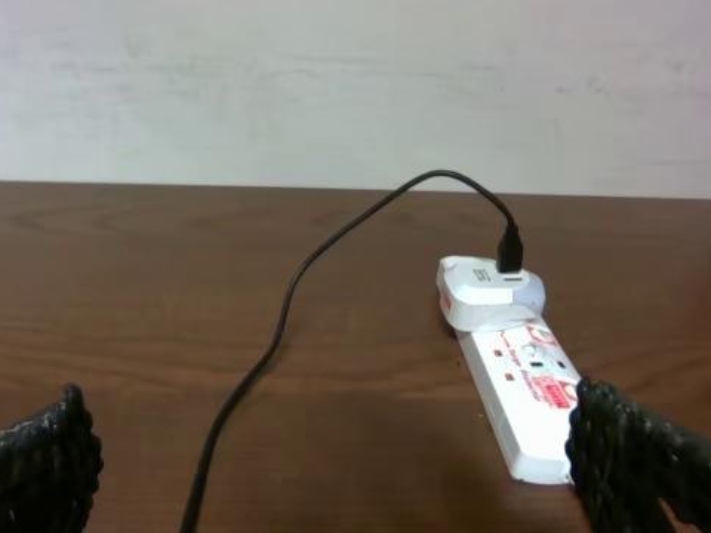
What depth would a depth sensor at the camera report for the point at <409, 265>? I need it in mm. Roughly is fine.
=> 463 mm
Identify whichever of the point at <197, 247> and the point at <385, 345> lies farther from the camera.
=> The point at <197, 247>
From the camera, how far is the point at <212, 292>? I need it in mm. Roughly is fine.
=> 409 mm
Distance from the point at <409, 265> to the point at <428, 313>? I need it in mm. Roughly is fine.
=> 74 mm
